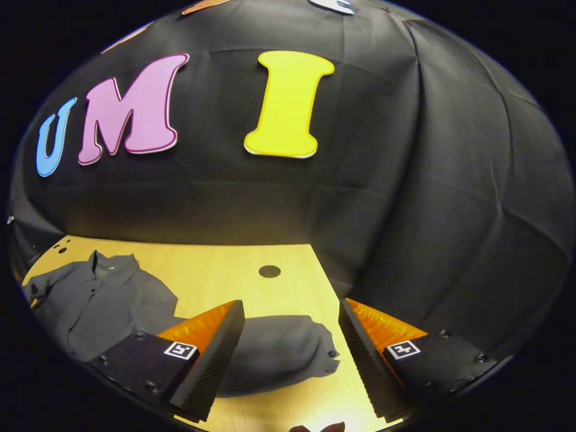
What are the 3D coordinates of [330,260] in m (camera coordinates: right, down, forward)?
(0.132, 0.156, 0.569)

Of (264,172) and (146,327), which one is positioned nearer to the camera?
(146,327)

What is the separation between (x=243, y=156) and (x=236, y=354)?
43.0 centimetres

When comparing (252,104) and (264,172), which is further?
(264,172)

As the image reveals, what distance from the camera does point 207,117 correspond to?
1.100ft

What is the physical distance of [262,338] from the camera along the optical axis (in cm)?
24.5

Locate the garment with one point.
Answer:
[101, 299]

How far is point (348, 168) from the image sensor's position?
45.8 cm

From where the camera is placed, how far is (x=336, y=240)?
54.6 centimetres

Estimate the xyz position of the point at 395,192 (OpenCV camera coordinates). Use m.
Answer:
(0.282, -0.072, 0.448)

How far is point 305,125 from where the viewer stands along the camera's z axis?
38.0 cm

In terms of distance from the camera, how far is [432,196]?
346 mm

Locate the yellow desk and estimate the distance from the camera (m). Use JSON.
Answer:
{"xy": [239, 264], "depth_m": 0.459}

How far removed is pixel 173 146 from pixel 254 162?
0.197 m

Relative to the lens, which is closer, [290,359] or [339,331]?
[290,359]

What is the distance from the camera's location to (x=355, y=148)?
0.428m

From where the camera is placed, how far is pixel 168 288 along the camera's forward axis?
33.5 cm

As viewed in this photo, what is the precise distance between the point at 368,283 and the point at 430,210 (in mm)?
290

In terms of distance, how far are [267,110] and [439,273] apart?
1.784ft
